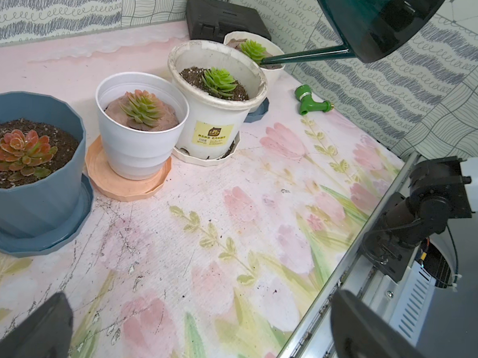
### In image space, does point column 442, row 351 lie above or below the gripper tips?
below

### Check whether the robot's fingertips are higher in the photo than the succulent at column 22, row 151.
no

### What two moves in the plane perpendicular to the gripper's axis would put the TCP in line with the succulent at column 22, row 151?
19.6 cm left, 4.5 cm down

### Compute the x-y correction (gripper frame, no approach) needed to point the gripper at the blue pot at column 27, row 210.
18.0 cm left, 8.9 cm down

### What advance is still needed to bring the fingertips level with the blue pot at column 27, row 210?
16.3 cm

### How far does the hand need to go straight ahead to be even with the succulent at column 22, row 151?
20.4 cm

